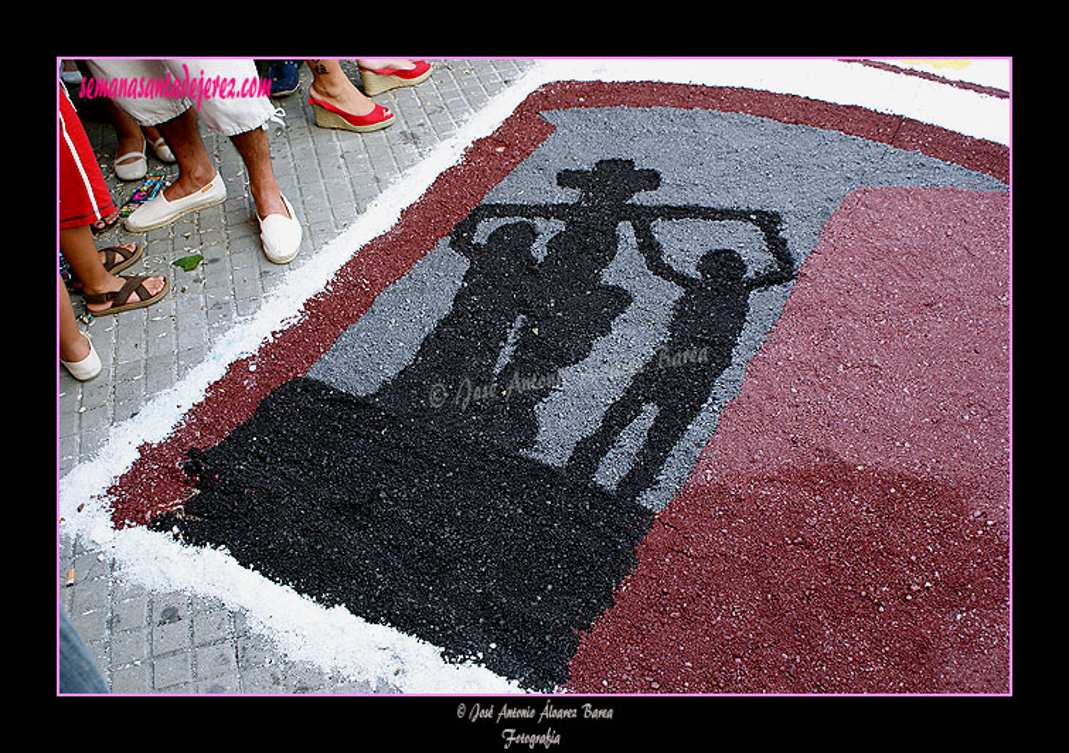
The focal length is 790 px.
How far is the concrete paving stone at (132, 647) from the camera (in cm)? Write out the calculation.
Edges: (111, 647), (149, 647)
Actual size ≈ 11.6 cm
Size in the image = 149 - 111 = 38 px
Distance from the camera = focal length · actual size / size in the image = 790 · 11.6 / 38 = 241.2 cm
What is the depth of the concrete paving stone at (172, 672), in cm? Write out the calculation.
Edges: (176, 653), (176, 692)
Actual size ≈ 11.4 cm
Size in the image = 692 - 653 = 39 px
Distance from the camera = focal length · actual size / size in the image = 790 · 11.4 / 39 = 230.9 cm
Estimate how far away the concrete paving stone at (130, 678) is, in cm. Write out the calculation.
Edges: (106, 677), (150, 677)
Actual size ≈ 13.0 cm
Size in the image = 150 - 106 = 44 px
Distance from the camera = focal length · actual size / size in the image = 790 · 13.0 / 44 = 233.4 cm
